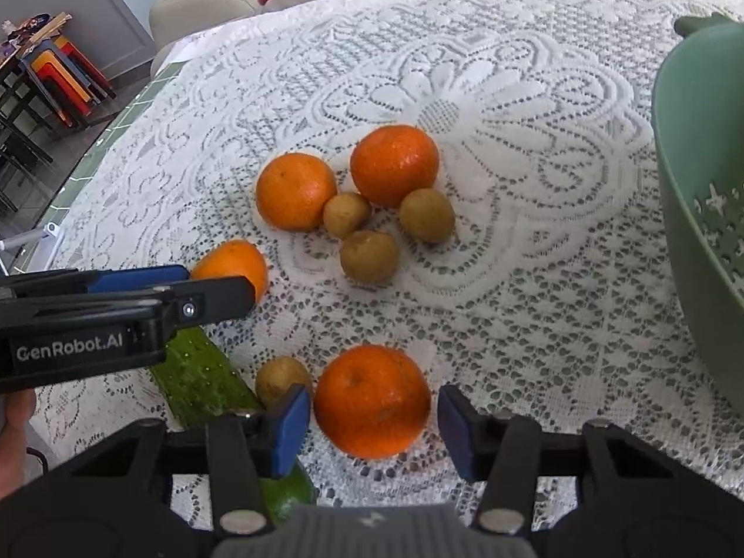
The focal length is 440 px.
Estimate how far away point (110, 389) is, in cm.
25.2
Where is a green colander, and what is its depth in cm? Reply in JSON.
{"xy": [740, 150], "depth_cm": 15.1}
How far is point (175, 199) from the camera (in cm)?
33.9
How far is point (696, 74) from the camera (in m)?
0.124
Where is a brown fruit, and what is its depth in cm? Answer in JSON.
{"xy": [368, 253], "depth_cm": 20.2}
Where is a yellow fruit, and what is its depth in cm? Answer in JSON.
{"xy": [345, 211], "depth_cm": 22.4}
